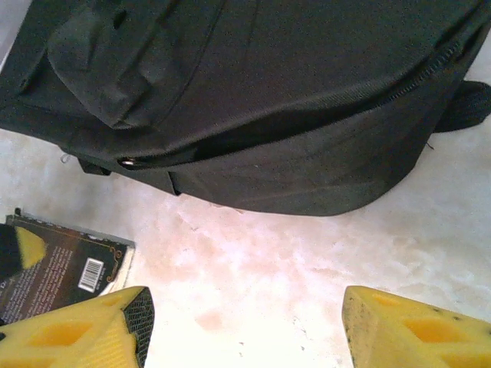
teleop check: sideways distance from claw to the bag located at column 299, row 107?
Answer: right 29 mm
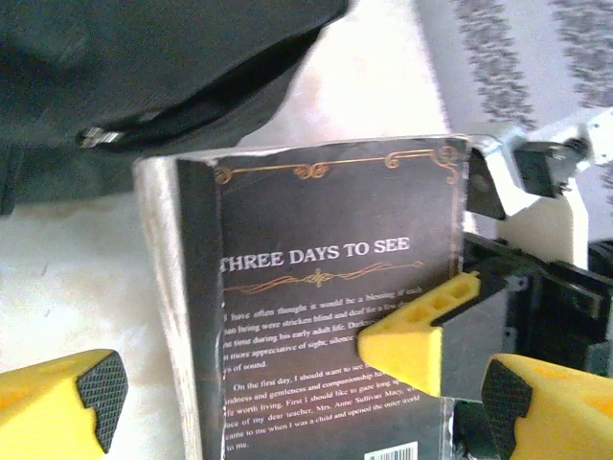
teleop check: sideways distance from claw to the book located at column 285, row 248?
Answer: left 7 mm
